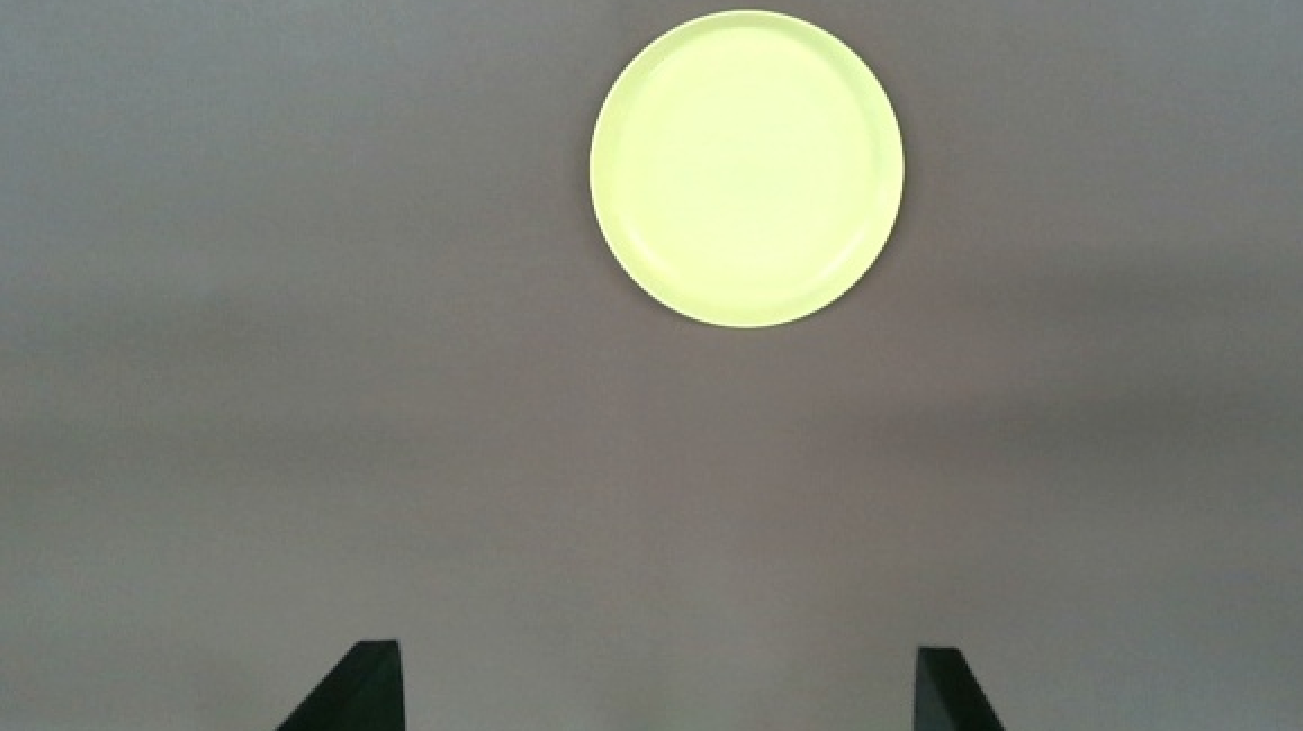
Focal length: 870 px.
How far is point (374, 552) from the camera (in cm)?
60.4
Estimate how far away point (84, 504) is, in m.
0.60
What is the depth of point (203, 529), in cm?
60.3
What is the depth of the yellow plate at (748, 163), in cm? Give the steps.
Actual size: about 18.5 cm
Opposite edges: (746, 12), (746, 327)
Size in the image = 327 - 12 = 315 px
Distance = focal length * actual size / size in the image = 870 * 18.5 / 315 = 51.1 cm
